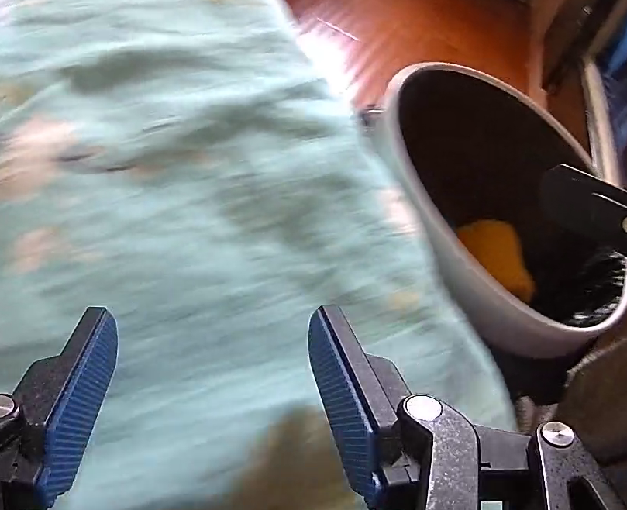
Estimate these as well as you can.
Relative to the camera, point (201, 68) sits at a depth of 192 mm.
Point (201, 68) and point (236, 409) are 142 mm apart.
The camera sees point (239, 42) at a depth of 210 mm.
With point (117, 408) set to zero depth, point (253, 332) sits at 25 mm.
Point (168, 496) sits 109 mm from the camera.
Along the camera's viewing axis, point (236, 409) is 127 mm out.
